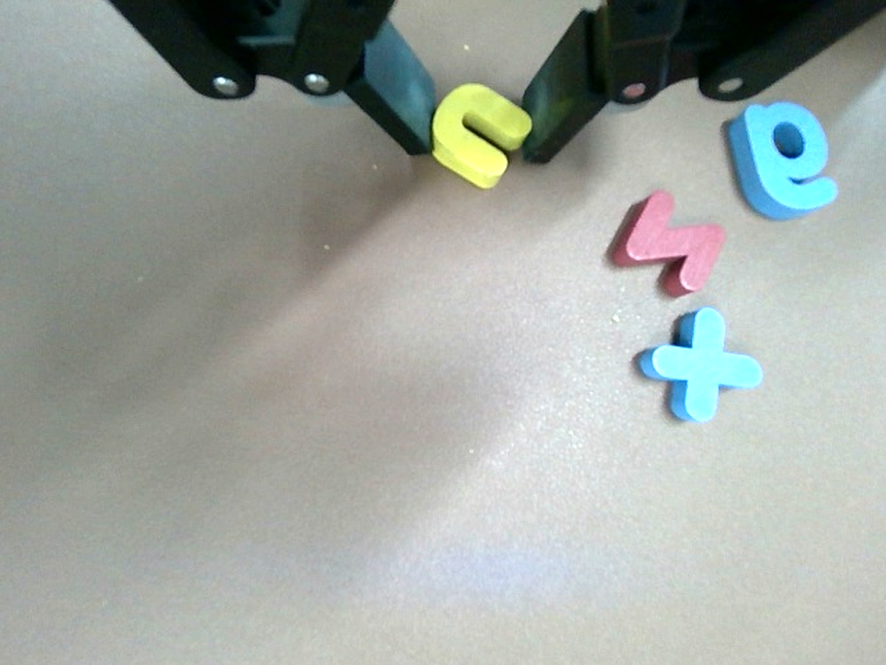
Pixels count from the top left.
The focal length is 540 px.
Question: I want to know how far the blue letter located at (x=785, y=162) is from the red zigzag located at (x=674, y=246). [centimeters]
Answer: Around 4.5 cm.

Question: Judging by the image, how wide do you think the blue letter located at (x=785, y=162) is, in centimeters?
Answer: Best guess: 2.6 cm.

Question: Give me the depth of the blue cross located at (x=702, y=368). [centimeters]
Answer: Looks like 14.0 cm.

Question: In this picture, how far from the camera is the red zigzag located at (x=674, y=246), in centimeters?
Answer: The camera is 14.5 cm from the red zigzag located at (x=674, y=246).

